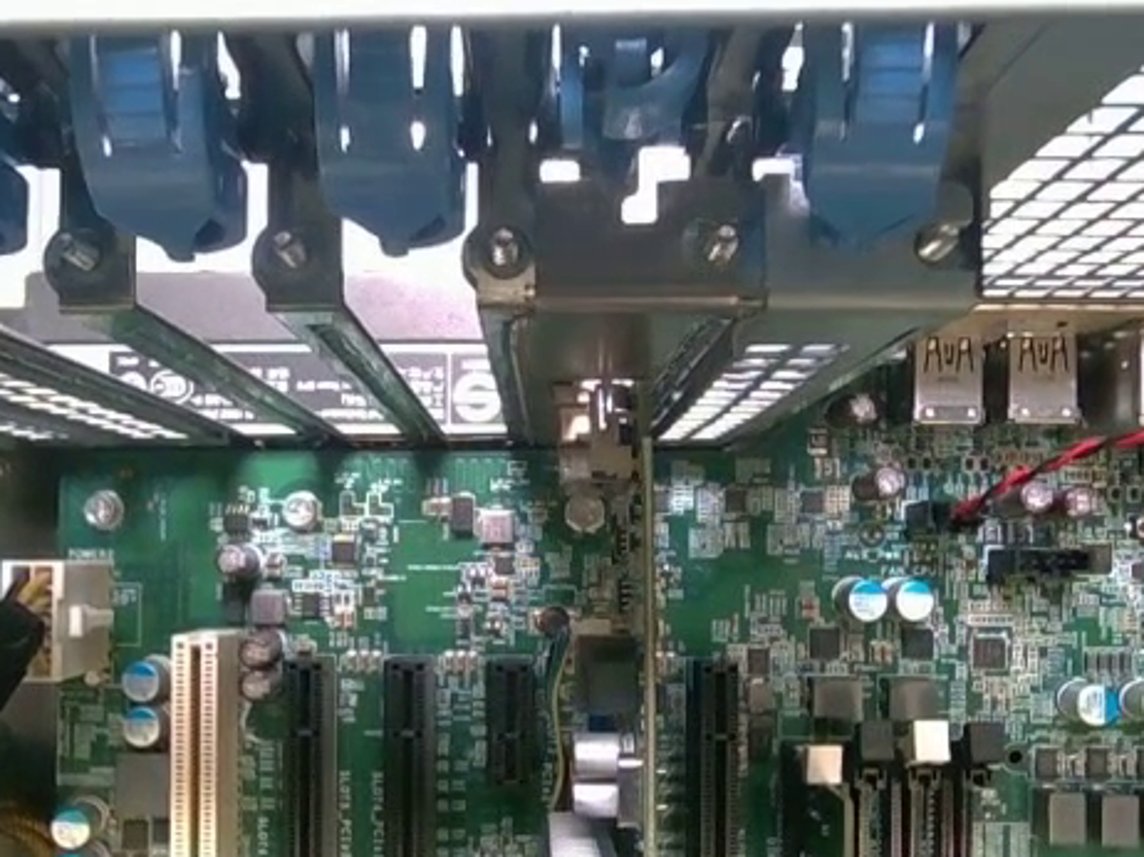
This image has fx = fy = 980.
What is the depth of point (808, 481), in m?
0.201
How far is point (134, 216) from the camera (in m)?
0.084
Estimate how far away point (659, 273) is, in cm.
9.3
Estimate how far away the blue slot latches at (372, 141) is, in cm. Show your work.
Actual size ≈ 1.2 cm
Edge pixels: (317, 146), (457, 134)
Size in pixels = √((457 − 317)² + (146 − 134)²) = 141 px
Depth = focal length × actual size ÷ size in pixels = 980 × 1.2 ÷ 141 = 8.3 cm
